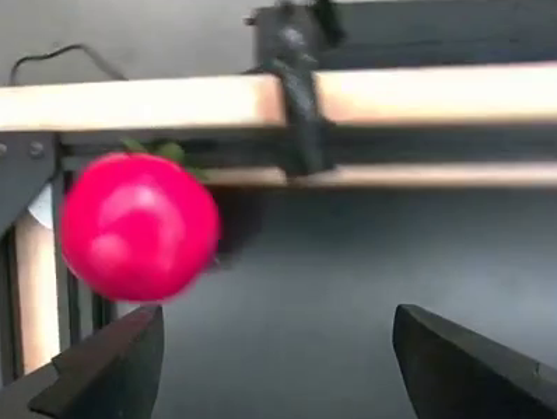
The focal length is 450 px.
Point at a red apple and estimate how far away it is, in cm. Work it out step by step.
Position in the image: (137, 226)
Endpoints: (62, 227), (220, 227)
Span in pixels = 220 - 62 = 158 px
True span ≈ 6.6 cm
Distance = focal length * true span / span in pixels = 450 * 6.6 / 158 = 18.8 cm
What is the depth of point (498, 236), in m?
0.21
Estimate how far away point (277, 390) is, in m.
0.24
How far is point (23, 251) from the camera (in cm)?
24.5
